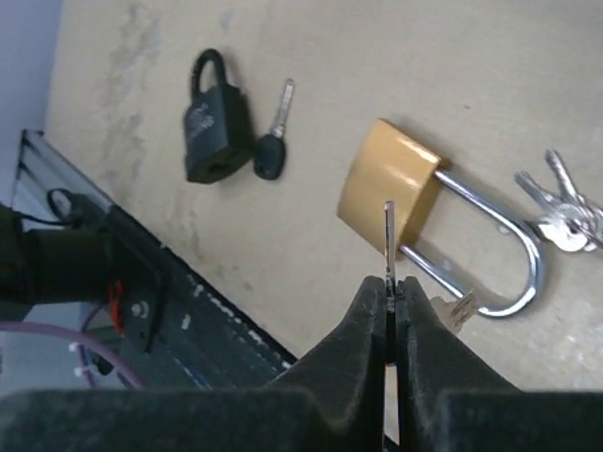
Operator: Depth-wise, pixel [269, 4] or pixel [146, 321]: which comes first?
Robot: pixel [269, 4]
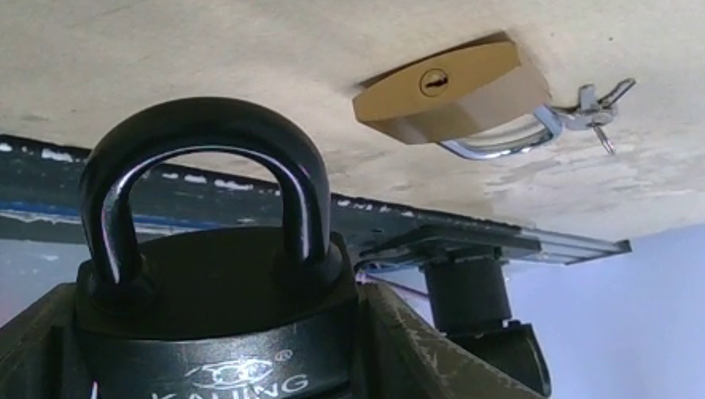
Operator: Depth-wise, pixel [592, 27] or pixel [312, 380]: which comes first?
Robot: pixel [312, 380]
